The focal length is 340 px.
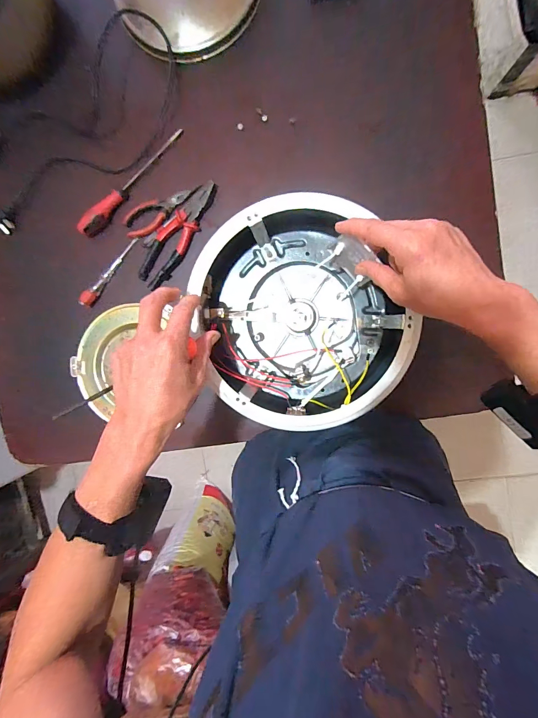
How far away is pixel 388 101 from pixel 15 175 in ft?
2.21

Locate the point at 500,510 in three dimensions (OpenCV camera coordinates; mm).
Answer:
(879, 574, 1301)

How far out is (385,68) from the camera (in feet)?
1.86

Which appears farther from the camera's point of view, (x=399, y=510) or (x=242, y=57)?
(x=242, y=57)

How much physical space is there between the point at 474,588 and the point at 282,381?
0.30 metres

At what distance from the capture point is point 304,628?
0.23 m

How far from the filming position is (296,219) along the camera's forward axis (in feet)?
1.48

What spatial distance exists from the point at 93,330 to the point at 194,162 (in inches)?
13.87

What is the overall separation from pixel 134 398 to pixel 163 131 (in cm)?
52.7

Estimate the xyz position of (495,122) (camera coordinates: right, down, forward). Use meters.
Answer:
(0.789, -0.825, 1.197)

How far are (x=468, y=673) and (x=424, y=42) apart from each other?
0.78 m

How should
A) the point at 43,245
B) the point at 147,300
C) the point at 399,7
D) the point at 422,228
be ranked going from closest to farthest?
the point at 422,228
the point at 147,300
the point at 399,7
the point at 43,245

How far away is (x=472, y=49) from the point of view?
54.4 centimetres

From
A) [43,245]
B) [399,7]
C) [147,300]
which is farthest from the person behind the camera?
[43,245]

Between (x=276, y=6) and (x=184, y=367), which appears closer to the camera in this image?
(x=184, y=367)

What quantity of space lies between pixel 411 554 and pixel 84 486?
0.30m

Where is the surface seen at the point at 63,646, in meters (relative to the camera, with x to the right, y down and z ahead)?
(-0.178, 0.248, 0.296)

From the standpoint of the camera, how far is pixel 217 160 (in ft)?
1.97

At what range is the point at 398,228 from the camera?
0.32m

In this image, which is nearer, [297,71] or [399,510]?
[399,510]

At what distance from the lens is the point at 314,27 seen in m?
0.56

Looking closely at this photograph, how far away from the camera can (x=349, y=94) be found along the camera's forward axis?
0.58 metres

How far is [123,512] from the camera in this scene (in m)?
0.33
